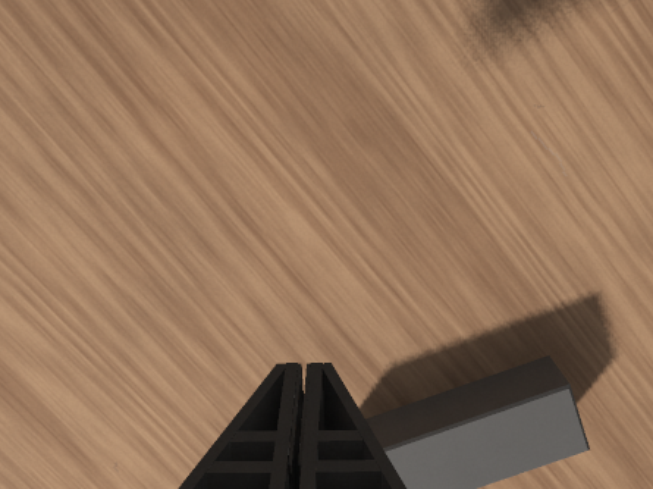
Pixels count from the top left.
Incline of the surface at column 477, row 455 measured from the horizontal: 0°
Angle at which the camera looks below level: 75°
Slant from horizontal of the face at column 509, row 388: 90°
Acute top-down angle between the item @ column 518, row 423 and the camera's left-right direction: 20°
